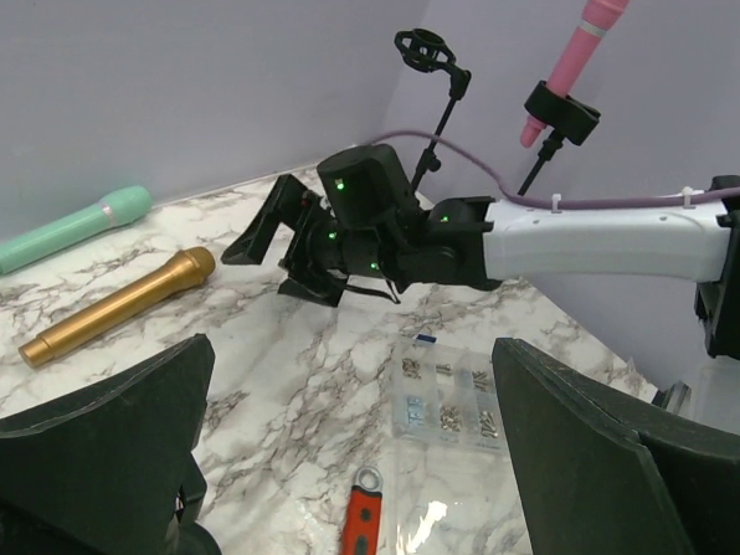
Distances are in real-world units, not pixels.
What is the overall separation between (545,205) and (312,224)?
9.32 inches

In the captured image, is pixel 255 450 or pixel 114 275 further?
pixel 114 275

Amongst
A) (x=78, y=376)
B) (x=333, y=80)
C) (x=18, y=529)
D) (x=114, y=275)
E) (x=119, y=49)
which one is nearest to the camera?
(x=18, y=529)

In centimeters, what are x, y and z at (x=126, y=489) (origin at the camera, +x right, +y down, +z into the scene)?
(-4.9, 4.3, 9.7)

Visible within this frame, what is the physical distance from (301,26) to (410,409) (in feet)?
1.839

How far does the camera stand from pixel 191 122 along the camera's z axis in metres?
0.686

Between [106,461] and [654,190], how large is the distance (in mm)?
832

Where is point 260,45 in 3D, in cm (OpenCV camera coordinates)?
(-15.3, -32.4, 68.5)

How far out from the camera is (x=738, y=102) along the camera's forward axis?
0.638m

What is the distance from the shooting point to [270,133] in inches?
32.00

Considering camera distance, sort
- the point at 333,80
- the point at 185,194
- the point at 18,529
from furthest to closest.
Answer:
the point at 333,80 → the point at 185,194 → the point at 18,529

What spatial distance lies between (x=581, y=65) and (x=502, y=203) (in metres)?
0.329

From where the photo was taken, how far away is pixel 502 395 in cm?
13.9

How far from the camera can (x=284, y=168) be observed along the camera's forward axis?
0.901 m

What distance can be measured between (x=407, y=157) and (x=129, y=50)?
58.4cm

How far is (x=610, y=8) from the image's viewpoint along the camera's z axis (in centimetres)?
57.6

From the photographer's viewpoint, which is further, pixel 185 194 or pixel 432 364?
pixel 185 194

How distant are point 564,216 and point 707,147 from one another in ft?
1.494

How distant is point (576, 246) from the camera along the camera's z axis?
382mm

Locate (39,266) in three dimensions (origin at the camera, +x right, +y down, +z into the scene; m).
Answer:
(-0.399, -0.013, 0.585)

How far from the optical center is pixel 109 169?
2.099 ft

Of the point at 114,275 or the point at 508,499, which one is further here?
the point at 114,275

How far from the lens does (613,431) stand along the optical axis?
3.03 inches
